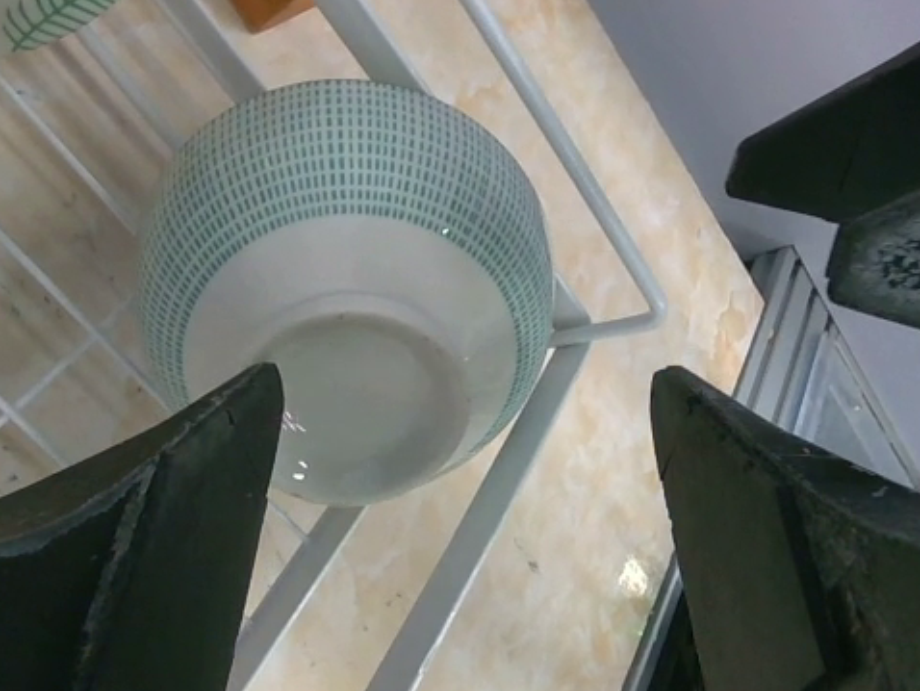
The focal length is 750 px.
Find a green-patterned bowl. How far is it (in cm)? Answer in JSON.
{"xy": [349, 289], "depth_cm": 15.1}
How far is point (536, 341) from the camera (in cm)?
18.4
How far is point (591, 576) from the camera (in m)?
0.362
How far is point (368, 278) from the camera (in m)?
0.153
